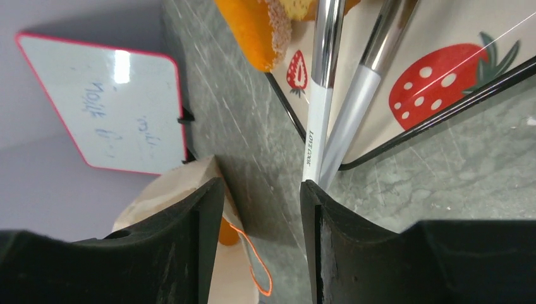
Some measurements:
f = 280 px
[request] How far must the arm move sideways so the gripper is aligned with the strawberry tray near (466, 56)?
[reply] Something like 11.2 cm to the right.
[request] Along the approach direction, how far is the strawberry tray near (466, 56) past the fingertips?
[reply] Roughly 5.5 cm.
